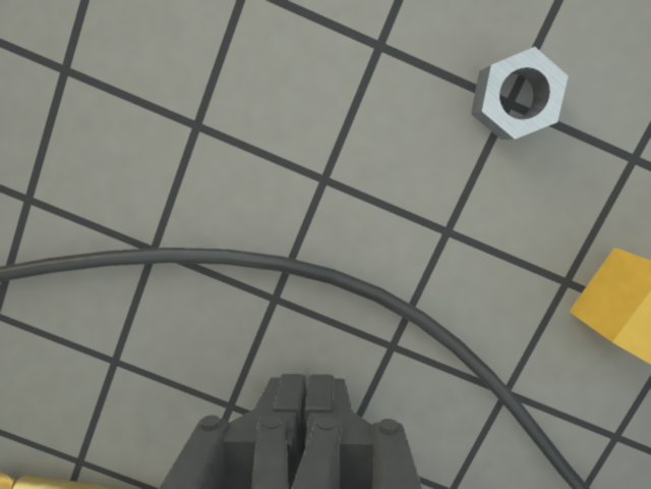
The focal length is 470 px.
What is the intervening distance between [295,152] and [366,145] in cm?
2.0

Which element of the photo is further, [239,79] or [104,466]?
[104,466]

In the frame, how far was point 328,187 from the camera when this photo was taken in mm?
133

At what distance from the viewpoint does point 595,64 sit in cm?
12.5

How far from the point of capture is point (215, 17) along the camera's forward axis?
124 mm

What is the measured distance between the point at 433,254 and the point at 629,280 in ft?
0.164

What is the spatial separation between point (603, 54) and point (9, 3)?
0.158m

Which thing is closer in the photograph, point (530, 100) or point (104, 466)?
point (530, 100)

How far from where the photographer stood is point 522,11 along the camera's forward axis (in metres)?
0.122

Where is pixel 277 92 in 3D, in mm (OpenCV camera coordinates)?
(-13, -41, 128)

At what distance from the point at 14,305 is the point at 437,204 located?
0.130 meters

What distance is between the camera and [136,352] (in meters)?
0.144

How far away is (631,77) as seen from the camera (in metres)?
0.125

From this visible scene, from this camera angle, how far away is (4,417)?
0.492ft

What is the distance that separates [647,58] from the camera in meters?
0.124

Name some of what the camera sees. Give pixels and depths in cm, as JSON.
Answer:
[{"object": "nut", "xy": [542, 88], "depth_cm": 12.0}, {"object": "block", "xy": [619, 303], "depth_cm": 12.1}]

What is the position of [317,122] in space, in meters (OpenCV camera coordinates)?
(-0.002, -0.033, 0.129)
